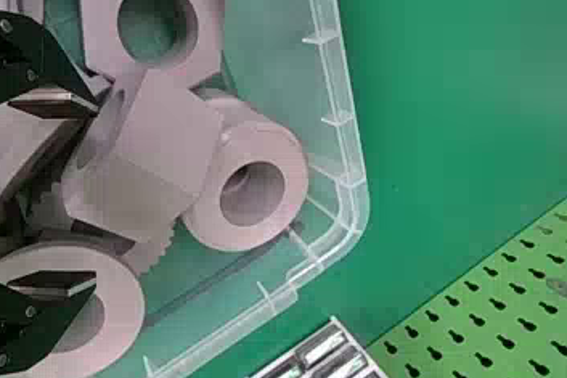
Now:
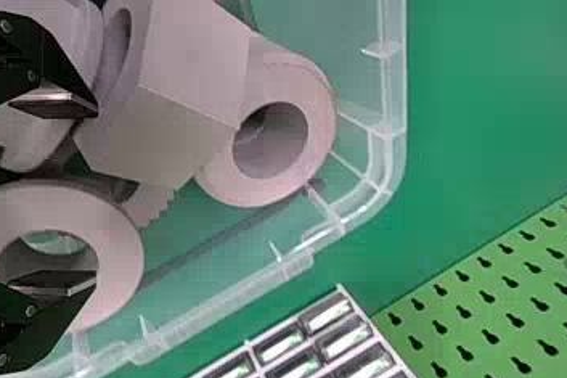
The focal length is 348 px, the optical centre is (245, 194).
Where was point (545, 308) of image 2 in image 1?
[532, 327]
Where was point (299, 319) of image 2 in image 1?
[296, 353]
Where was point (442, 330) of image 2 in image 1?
[437, 356]
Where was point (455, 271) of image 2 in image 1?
[444, 296]
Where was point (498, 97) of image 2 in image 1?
[462, 133]
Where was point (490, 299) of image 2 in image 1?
[480, 322]
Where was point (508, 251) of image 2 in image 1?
[493, 274]
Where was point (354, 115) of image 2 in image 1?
[323, 166]
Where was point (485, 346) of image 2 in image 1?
[480, 370]
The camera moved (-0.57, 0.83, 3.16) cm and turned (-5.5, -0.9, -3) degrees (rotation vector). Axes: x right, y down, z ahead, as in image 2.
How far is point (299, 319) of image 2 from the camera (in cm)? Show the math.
Same point in image 1: (296, 353)
Lens distortion: small
Corrected for the turn = (296, 353) rotated by (5.5, 0.9, 3) degrees = (292, 317)
Parallax in x = 292 - 299 = -7 px, too small to triangulate
Estimated depth ≈ 50.0 cm
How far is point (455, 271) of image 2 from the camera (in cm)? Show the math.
Same point in image 1: (444, 296)
Lens distortion: small
Corrected for the turn = (444, 296) rotated by (5.5, 0.9, 3) degrees = (442, 272)
Parallax in x = 442 - 455 = -13 px
Pixels from centre = 442 - 245 = 197 px
Depth = (focal length · move right - pixels from centre · move ahead) / parallax = (348 · (-0.57) - 197 · 3.16) / (-13) = (-198.36 - 622.52) / (-13) = -820.88 / (-13) = 63.1 cm
